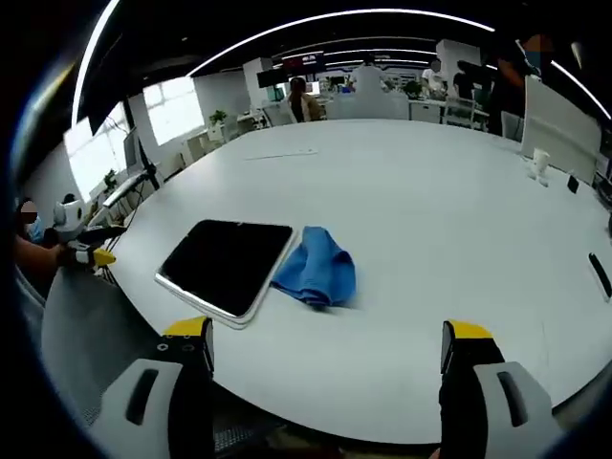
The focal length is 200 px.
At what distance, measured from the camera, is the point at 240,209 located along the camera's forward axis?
0.392 m

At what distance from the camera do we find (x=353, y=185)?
39.7cm

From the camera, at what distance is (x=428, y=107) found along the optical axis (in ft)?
7.513

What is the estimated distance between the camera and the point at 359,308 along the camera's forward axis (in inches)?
7.67

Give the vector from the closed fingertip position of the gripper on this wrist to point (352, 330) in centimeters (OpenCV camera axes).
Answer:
(2.3, 4.1, 5.0)

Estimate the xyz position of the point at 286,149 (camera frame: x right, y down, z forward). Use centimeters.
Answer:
(-11.1, -30.3, 69.1)

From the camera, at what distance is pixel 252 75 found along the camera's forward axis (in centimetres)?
361.1

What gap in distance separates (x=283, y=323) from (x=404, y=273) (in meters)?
0.146

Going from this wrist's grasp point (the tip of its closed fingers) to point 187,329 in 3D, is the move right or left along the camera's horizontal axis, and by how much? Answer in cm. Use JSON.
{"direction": "left", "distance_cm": 7.8}

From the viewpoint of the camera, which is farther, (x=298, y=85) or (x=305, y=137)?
(x=298, y=85)

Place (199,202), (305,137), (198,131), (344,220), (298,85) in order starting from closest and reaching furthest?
(344,220)
(199,202)
(305,137)
(298,85)
(198,131)

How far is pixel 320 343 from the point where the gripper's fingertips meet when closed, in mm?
68

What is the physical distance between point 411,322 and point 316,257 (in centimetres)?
12.2

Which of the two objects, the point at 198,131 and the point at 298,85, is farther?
the point at 198,131

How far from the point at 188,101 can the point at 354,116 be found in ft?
13.909

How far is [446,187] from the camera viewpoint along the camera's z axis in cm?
35.0

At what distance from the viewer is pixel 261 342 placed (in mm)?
177

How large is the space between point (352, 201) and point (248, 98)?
5713 millimetres

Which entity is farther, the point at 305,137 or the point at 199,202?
the point at 305,137

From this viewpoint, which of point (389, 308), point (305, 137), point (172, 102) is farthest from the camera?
point (172, 102)

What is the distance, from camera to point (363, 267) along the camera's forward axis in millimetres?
234

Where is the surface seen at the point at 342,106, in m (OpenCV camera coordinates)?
(0.162, -0.779, 1.070)

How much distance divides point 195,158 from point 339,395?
172.56 inches

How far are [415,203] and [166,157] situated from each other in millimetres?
4534

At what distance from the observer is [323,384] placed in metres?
0.138

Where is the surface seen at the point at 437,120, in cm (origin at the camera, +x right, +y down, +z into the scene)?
(187.2, -172.3, 236.0)

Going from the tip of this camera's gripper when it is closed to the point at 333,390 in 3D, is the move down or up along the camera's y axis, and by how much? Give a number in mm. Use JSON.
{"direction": "down", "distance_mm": 81}
